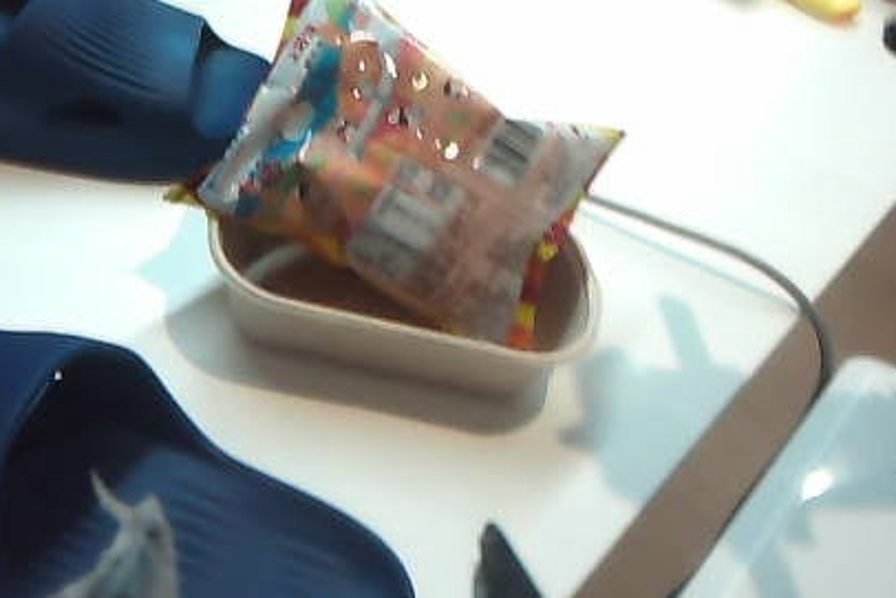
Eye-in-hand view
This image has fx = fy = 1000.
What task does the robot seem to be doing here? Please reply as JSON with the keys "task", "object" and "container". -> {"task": "apparently placing into or picking out of a container", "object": "colorful plastic packet", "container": "beige tub"}
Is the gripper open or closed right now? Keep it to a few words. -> It looks open.
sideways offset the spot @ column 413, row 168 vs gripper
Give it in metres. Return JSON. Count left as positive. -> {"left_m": -0.004}
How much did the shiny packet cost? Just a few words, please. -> Can't tell from the photo.
